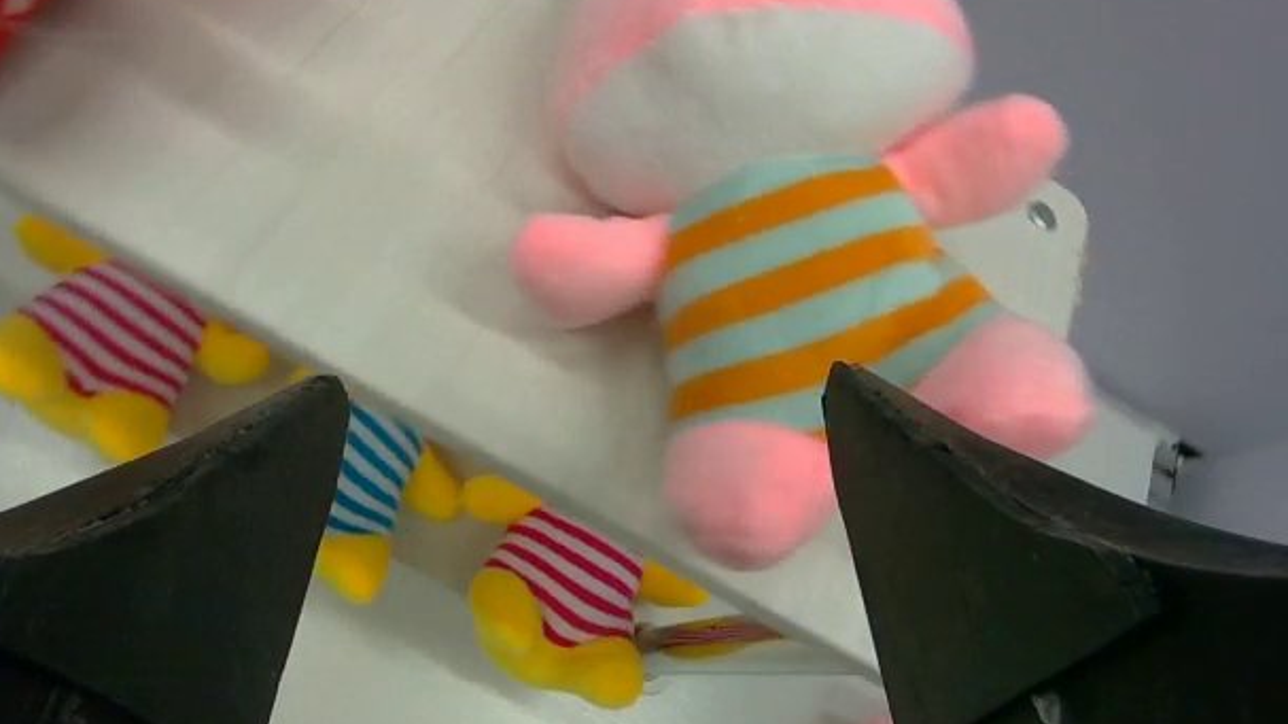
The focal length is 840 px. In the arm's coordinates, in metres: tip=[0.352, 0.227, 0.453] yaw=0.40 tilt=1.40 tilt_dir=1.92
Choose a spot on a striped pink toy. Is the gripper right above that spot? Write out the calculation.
Striped pink toy: at (801, 221)
Going straight down, the gripper lands at: (417, 648)
Gap right in the picture ≈ 0.055 m
Gap up in the picture ≈ 0.051 m
Picture right, in the arm's axes = (cos(yaw), sin(yaw)) = (cos(0.40), sin(0.40)) = (0.921, 0.389)
Picture up, in the arm's axes = (-sin(yaw), cos(yaw)) = (-0.389, 0.921)
Move = gap right · picture right + gap up · picture up = 0.055 · (0.921, 0.389) + 0.051 · (-0.389, 0.921) = (0.031, 0.068) m
Goal = tip + move = (0.352, 0.227) + (0.031, 0.068) = (0.383, 0.295) m
Length of the move = √(0.031² + 0.068²) = 0.075 m
Lined up (within 0.02 m)? 0.075 ≥ 0.02, so no
